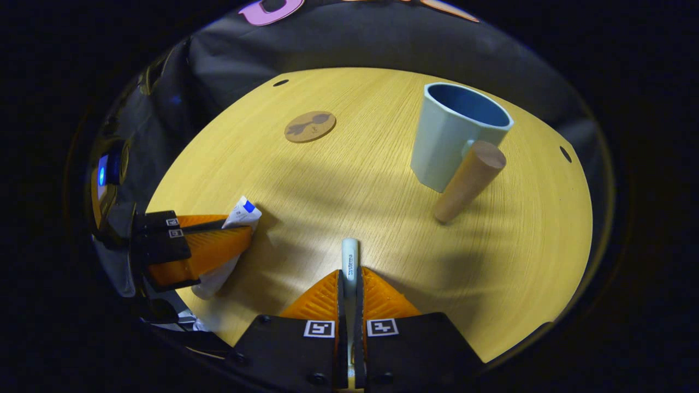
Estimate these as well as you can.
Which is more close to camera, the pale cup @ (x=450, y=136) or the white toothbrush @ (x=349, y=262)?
The pale cup.
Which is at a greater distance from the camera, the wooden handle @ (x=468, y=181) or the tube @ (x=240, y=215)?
The tube.
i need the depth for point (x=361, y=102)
About 11.0 inches.
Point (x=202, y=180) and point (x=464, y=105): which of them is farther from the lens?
Point (x=202, y=180).
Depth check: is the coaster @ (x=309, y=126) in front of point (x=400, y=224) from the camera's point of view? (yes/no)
No.
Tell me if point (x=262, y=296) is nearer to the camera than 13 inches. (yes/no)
Yes.
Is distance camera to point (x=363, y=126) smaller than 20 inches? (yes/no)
Yes.
